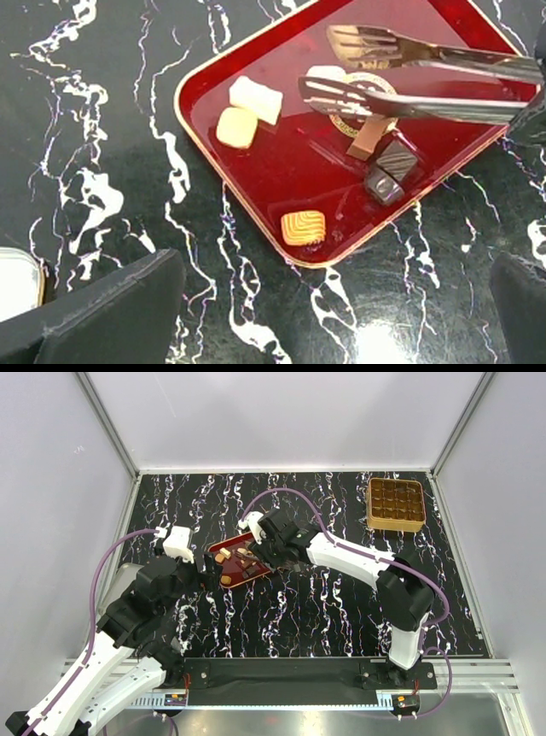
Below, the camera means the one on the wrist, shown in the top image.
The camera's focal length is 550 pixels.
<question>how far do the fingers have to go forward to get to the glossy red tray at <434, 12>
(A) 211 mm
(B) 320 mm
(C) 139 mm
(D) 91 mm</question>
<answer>(B)</answer>
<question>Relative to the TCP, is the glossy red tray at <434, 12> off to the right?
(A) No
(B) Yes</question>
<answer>(B)</answer>
